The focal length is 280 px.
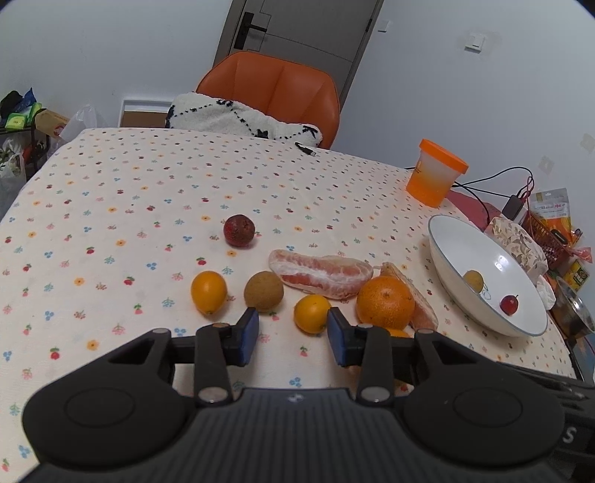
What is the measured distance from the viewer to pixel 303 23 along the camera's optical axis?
1208 millimetres

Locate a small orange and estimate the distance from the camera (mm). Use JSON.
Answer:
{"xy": [312, 314], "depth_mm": 165}

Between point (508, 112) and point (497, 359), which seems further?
point (508, 112)

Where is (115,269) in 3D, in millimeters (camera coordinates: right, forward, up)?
(-123, 162, -14)

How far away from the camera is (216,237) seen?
0.727ft

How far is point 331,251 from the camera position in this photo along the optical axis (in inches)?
10.02

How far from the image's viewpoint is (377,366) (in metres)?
0.07

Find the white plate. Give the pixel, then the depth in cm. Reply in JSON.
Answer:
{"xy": [446, 267], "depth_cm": 23.6}

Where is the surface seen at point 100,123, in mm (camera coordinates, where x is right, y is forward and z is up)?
(-1008, 1070, 647)

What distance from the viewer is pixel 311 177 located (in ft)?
1.25

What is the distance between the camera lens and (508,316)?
0.26 metres

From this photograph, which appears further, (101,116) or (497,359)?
(101,116)

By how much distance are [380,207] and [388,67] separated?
1364mm

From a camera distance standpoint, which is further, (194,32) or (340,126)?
(340,126)

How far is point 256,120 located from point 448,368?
81.1 cm

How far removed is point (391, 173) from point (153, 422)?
1.922 feet

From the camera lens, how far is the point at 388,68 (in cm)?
125.2

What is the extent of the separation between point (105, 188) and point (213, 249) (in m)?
0.14

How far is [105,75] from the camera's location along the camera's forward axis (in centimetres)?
101.6

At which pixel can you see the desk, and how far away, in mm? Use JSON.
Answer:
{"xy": [111, 193], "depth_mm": 220}
